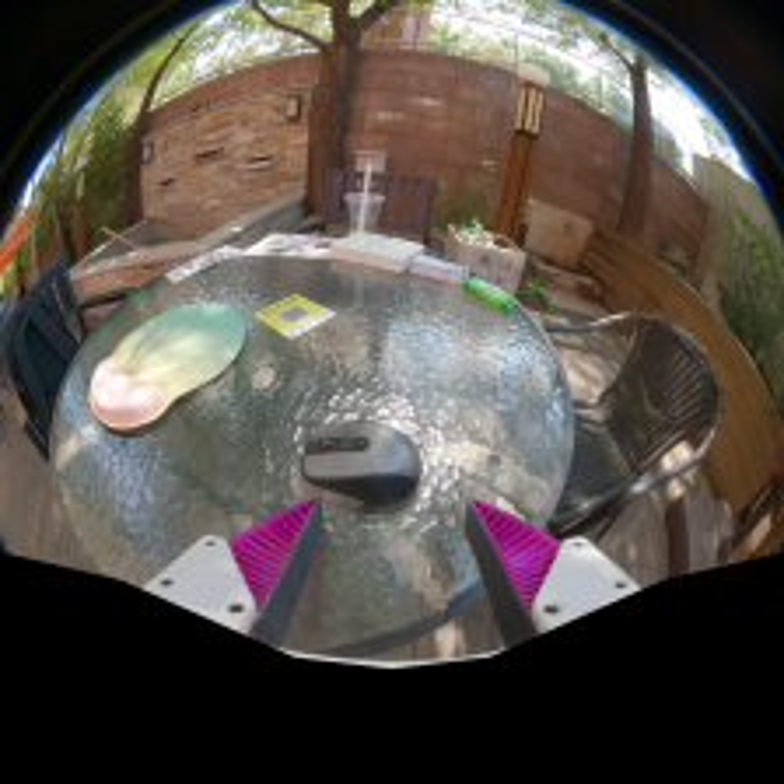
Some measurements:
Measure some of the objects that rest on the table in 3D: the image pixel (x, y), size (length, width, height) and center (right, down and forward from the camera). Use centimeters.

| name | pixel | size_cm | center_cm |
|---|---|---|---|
| black computer mouse | [372, 463] | [8.7, 5.3, 3.2] | [-2.3, 5.4, 22.8] |

